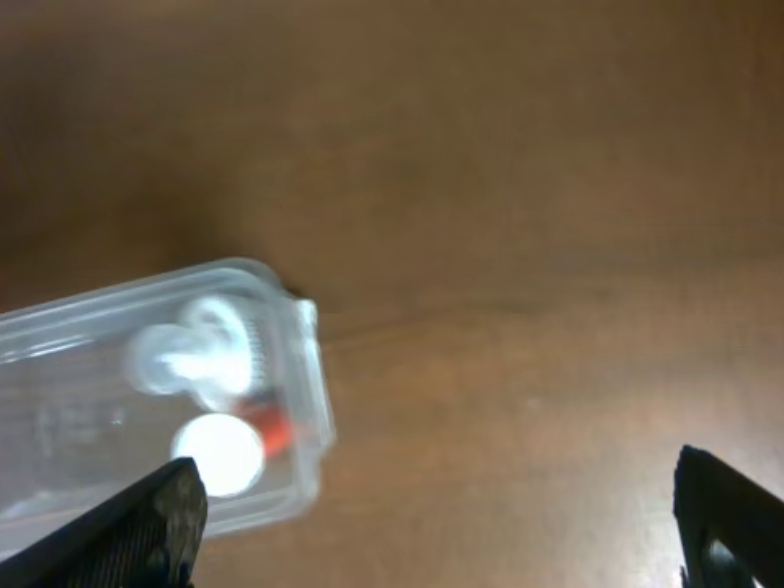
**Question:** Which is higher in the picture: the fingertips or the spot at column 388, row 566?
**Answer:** the fingertips

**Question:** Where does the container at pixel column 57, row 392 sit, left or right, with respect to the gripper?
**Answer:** left

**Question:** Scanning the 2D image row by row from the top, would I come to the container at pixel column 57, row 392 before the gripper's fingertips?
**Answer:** yes

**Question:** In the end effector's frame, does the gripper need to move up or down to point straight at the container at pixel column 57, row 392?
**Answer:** down

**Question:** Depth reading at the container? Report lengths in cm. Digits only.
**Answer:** 37.7

